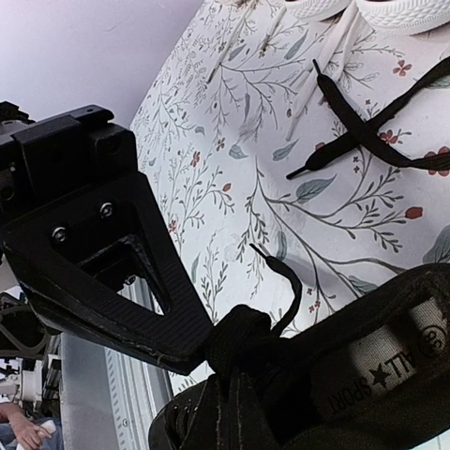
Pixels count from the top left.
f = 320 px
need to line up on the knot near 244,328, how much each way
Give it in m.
right: 0.005 m; up: 0.010 m
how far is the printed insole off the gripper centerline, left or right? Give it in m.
right: 0.059 m
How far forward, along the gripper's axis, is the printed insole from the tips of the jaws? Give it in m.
0.019 m
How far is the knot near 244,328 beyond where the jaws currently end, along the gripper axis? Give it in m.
0.017 m
